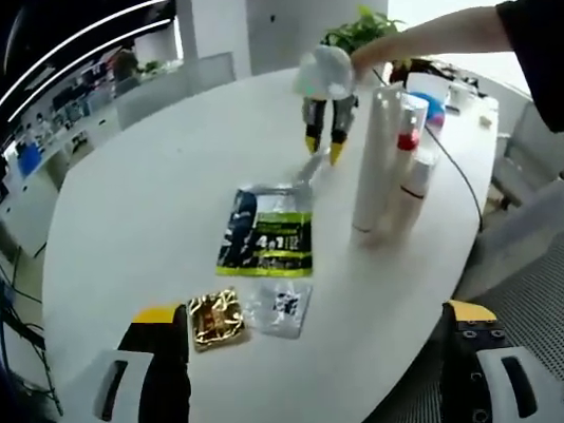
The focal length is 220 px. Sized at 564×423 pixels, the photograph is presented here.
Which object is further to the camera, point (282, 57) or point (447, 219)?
point (282, 57)

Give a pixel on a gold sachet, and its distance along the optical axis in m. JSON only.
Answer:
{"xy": [212, 318], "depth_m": 0.216}

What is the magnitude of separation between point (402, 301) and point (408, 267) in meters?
0.045

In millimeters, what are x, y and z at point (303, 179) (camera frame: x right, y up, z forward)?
(35, 51, 359)

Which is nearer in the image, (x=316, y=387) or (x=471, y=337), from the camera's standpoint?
(x=471, y=337)

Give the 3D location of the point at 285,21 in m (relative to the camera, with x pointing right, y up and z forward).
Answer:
(-0.039, 2.350, 2.034)

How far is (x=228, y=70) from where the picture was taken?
159.9 cm

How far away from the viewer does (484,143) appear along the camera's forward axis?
417 mm

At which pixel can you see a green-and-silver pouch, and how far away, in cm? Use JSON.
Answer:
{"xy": [267, 232], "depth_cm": 28.9}

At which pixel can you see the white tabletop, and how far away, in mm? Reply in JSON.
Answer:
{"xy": [148, 226], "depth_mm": 327}

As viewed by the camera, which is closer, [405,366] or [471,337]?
[471,337]

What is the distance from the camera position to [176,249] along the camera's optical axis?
28.7 centimetres

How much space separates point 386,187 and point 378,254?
0.314 ft

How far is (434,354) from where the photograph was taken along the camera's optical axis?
0.504 ft

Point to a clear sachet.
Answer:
[280,305]

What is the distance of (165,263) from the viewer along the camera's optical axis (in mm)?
273

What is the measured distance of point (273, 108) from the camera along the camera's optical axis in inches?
24.49

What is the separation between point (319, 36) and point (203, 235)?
8.672 feet

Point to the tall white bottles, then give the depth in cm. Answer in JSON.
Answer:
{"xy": [386, 162], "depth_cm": 17.0}

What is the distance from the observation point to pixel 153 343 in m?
0.067

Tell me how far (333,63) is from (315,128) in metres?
0.136

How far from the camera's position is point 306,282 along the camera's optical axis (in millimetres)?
235

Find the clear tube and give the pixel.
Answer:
(309, 170)
